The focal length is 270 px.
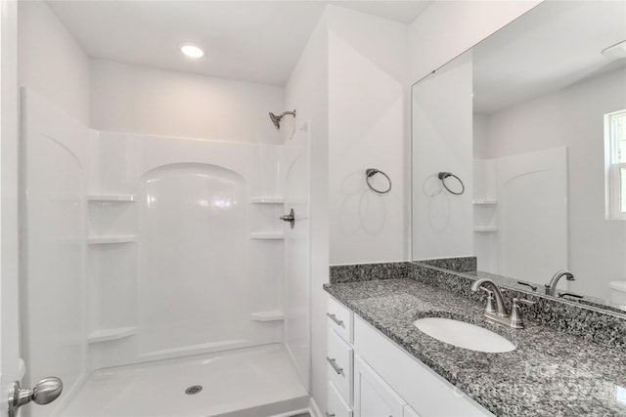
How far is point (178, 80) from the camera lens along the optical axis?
2.47m

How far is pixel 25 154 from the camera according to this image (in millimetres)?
1309

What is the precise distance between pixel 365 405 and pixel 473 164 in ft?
4.07

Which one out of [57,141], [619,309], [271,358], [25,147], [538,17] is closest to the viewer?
[619,309]

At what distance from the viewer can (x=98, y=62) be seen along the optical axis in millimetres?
2240

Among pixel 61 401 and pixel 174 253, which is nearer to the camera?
pixel 61 401

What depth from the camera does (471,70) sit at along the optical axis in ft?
4.50

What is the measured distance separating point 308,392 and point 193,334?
115cm

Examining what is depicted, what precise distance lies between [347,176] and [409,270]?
0.71m

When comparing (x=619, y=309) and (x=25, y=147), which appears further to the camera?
(x=25, y=147)

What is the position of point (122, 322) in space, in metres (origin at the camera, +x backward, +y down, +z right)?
(-2.18, 0.93, -1.54)

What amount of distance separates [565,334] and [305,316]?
4.55ft

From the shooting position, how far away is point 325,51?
1609 mm

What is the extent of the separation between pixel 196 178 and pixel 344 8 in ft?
5.68

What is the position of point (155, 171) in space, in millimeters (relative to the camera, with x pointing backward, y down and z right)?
(-2283, -315, -1340)

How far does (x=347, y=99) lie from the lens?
1.59 m

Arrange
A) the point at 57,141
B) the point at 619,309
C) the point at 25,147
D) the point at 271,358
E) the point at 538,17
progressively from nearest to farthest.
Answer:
the point at 619,309 → the point at 538,17 → the point at 25,147 → the point at 57,141 → the point at 271,358

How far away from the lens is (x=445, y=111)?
1551 mm

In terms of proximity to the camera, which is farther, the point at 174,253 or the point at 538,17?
the point at 174,253

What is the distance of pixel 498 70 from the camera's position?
1258 mm

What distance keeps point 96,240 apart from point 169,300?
74 cm

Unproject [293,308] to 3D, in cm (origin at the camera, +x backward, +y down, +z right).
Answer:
(-222, 82, -16)

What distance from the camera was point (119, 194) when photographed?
7.09 feet
